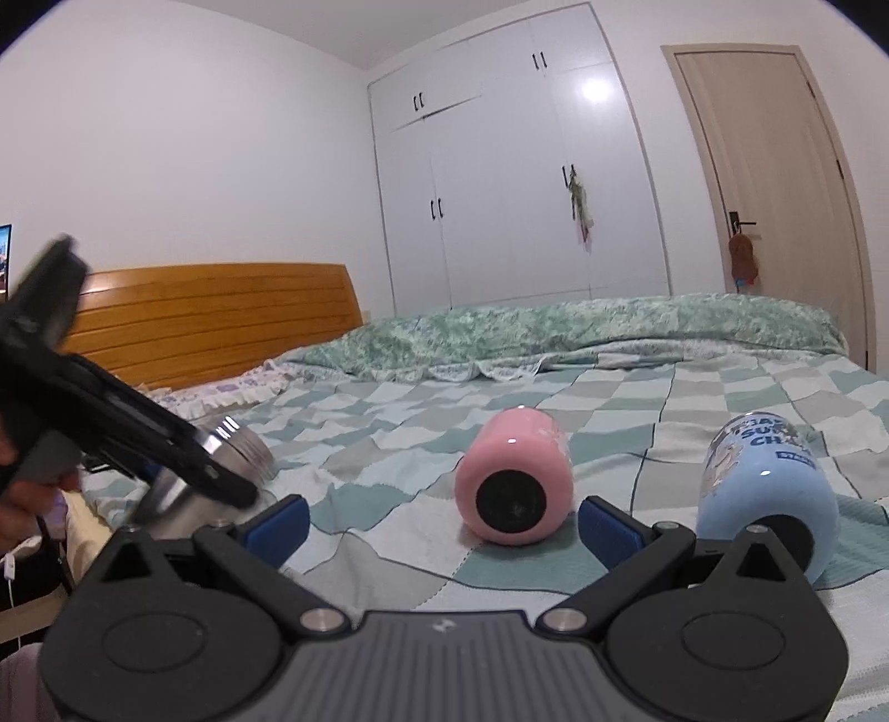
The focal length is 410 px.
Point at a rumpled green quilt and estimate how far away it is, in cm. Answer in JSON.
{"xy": [584, 334], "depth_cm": 97.6}
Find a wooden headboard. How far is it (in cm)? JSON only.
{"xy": [211, 322], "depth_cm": 148.7}
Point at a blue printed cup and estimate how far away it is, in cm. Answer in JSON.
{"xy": [767, 489], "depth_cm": 13.7}
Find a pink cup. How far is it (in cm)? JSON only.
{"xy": [514, 484], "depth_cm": 25.2}
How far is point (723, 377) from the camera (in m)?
0.63
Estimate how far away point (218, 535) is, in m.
0.08
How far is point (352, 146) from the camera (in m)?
2.34
